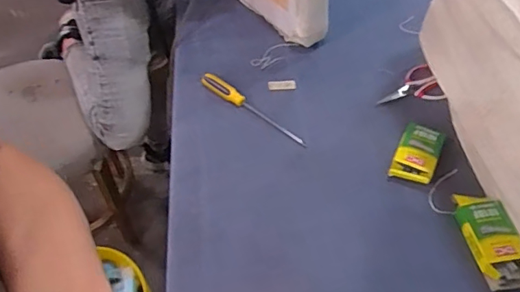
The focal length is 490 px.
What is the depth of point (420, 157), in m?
0.942
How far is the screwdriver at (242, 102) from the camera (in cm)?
106.0
